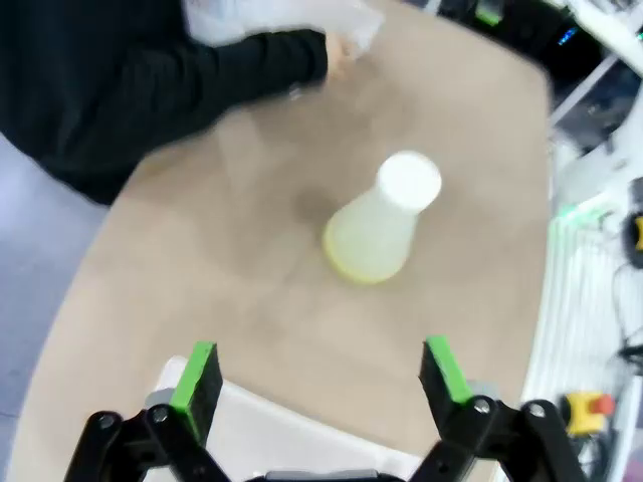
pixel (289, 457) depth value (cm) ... 35.3
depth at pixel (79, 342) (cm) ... 36.1
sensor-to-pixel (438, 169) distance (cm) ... 51.0
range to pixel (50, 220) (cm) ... 128.0
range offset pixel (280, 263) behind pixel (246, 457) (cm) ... 8.2
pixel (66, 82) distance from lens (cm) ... 29.3
